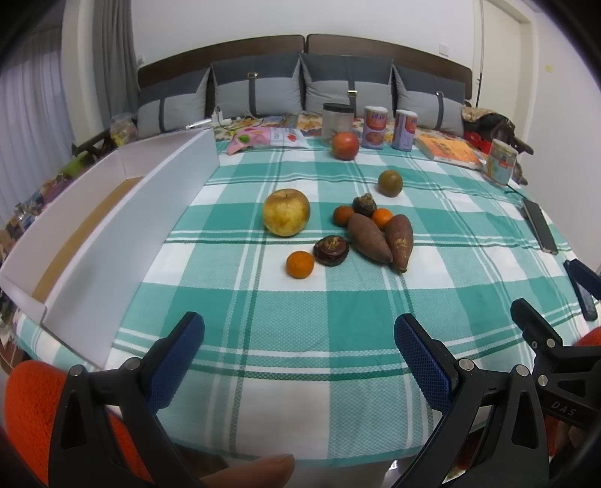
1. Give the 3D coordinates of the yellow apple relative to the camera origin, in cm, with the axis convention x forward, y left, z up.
(28.7, 1.3, 4.8)
